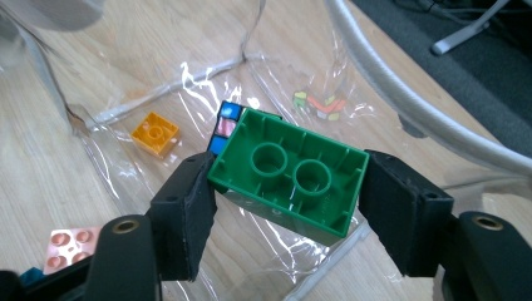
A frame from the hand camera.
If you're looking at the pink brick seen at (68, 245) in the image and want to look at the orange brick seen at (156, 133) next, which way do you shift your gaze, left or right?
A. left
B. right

B

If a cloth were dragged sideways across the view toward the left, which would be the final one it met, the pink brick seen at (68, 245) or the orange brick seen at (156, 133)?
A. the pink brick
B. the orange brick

A

